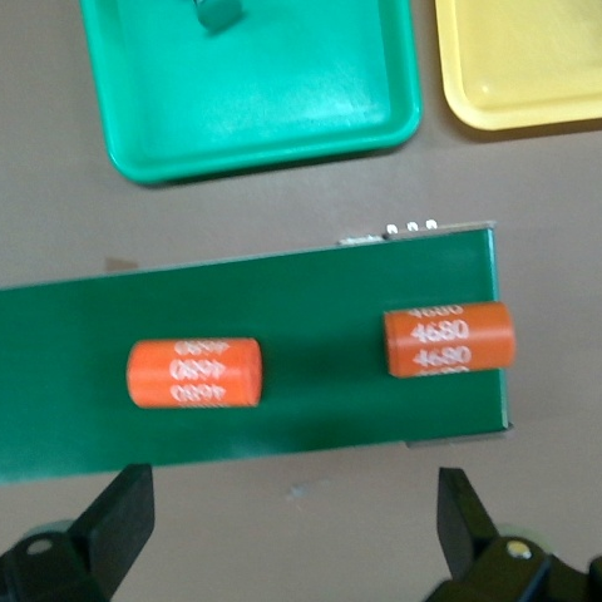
In the image seen by the wrist camera, must the arm shift upward or downward to aim at the green tray at x=305, y=80?
From the wrist cam's viewpoint, getting the tool on the green tray at x=305, y=80 means going up.
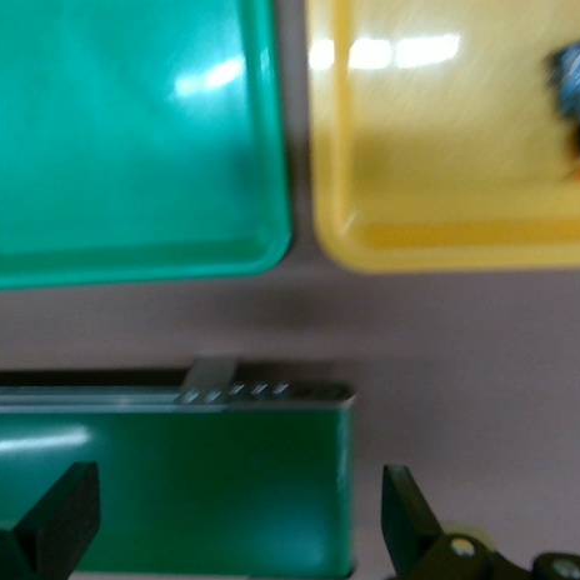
In the image seen by the wrist camera, must the arm shift upward or downward to aim at the yellow tray at x=444, y=163?
From the wrist cam's viewpoint, getting the tool on the yellow tray at x=444, y=163 means going up.
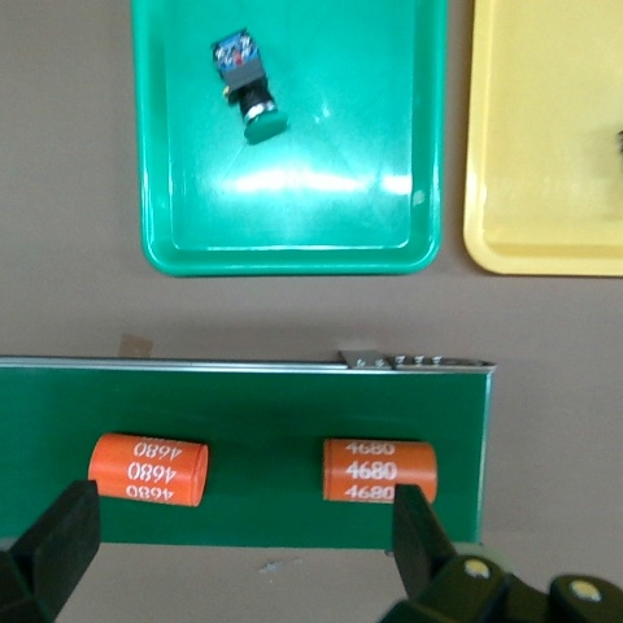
In the image seen by the wrist camera, must the arm shift upward or downward to aim at the yellow tray at x=570, y=72?
From the wrist cam's viewpoint, getting the tool on the yellow tray at x=570, y=72 means going up.
